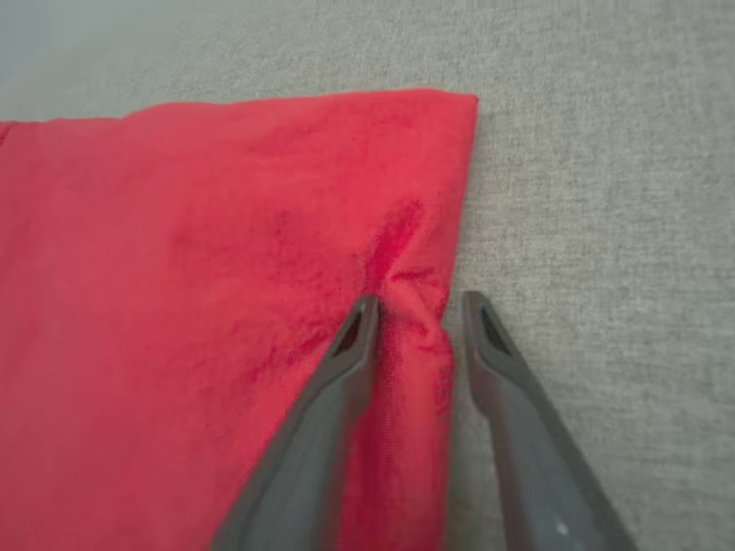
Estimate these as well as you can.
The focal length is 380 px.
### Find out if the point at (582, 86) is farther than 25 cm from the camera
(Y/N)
N

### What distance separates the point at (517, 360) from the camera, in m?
about 0.077 m

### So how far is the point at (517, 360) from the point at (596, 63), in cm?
about 9.8 cm

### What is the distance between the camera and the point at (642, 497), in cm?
about 6.9 cm

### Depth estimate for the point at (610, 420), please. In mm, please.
about 75 mm

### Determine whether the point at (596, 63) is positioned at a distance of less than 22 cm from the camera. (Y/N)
Y

